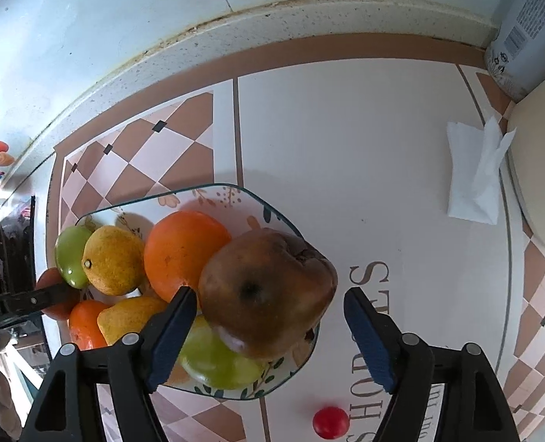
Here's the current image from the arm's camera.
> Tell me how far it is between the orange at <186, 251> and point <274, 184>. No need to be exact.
~3 inches
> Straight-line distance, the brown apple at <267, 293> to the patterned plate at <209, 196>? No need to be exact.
~4 inches
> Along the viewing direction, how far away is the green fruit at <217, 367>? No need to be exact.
~5 inches
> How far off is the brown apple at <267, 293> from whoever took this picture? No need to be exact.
~3 inches
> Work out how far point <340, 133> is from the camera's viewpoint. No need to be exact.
~7 inches
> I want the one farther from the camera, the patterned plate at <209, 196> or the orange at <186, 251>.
the patterned plate
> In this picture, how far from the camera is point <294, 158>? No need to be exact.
~7 inches
